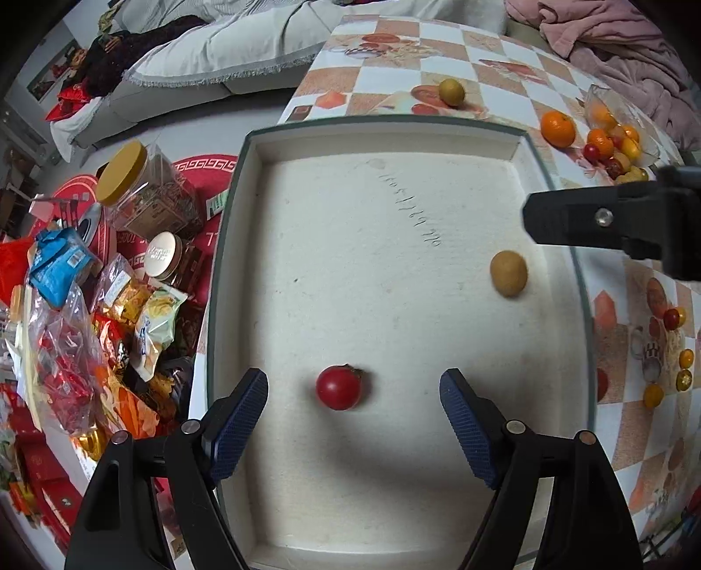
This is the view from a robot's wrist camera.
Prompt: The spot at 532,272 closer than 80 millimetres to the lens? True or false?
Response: False.

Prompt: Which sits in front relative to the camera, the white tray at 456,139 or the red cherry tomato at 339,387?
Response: The red cherry tomato.

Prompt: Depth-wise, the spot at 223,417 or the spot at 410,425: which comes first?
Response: The spot at 223,417.

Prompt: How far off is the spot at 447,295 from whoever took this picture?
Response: 150 millimetres.

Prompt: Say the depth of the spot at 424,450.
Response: 126 millimetres.

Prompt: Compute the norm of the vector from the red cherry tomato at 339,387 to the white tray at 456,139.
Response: 185 millimetres.

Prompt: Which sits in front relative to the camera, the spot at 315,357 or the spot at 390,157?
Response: The spot at 315,357.

